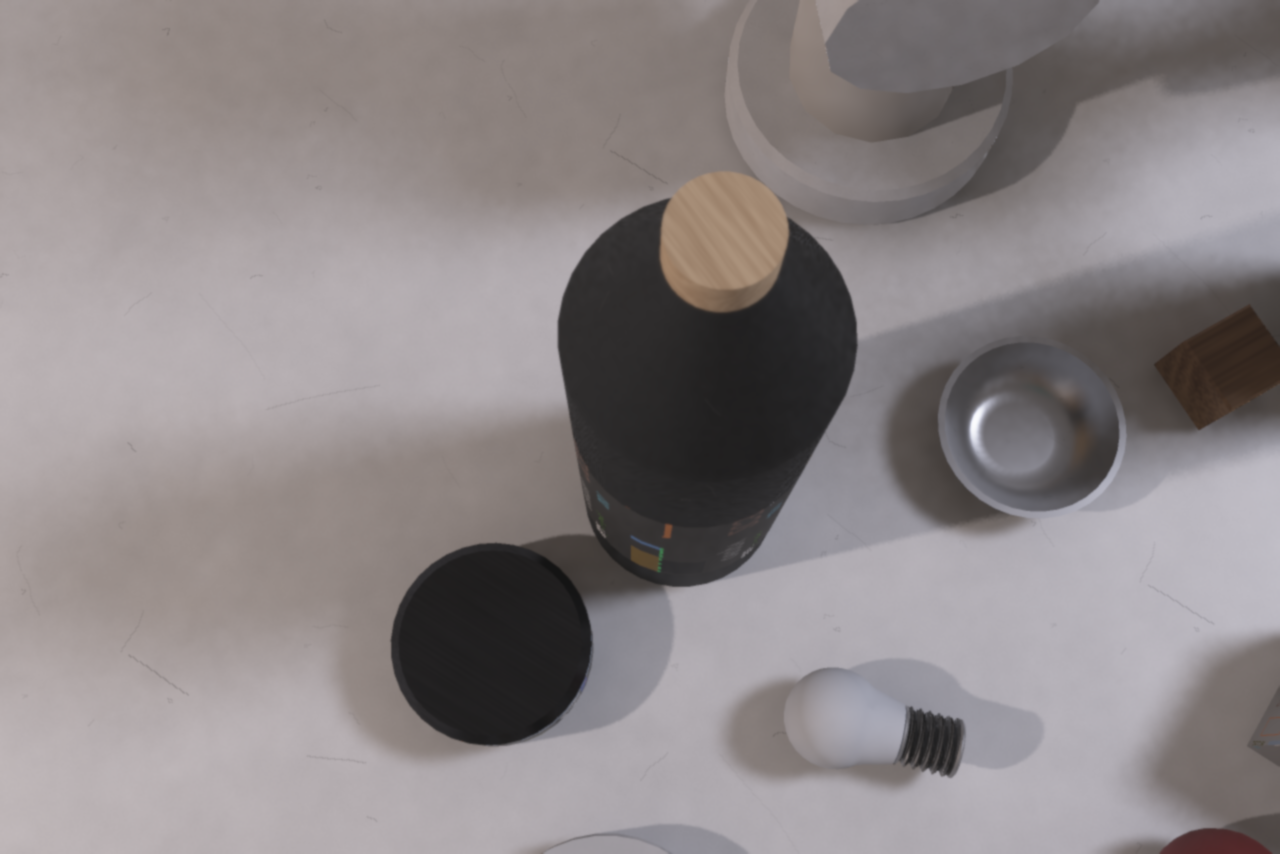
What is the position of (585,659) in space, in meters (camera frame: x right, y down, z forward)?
(-0.023, 0.098, 0.572)

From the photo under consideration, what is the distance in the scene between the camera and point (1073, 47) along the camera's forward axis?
68.0cm

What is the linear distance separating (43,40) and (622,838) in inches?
18.82

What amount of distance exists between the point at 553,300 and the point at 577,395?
26.1 cm

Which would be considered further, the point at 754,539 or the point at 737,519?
the point at 754,539

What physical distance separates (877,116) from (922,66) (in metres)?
0.077

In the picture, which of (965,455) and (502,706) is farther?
(965,455)

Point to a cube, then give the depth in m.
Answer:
[1222,367], 0.601 m

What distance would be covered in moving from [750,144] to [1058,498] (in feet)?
0.706

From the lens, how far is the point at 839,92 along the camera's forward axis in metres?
0.596

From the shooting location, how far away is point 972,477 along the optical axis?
0.612 metres

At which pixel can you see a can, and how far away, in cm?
(492, 645), 57.1 cm

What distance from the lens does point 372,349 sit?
0.639 metres

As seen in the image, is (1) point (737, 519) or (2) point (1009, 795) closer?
(1) point (737, 519)

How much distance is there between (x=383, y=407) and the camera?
0.632 metres

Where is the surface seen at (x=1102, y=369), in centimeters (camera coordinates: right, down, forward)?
(21.7, -2.7, 63.9)

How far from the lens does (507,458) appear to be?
2.056 feet

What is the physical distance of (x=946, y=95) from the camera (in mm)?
611

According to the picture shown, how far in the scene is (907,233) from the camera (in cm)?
65.5
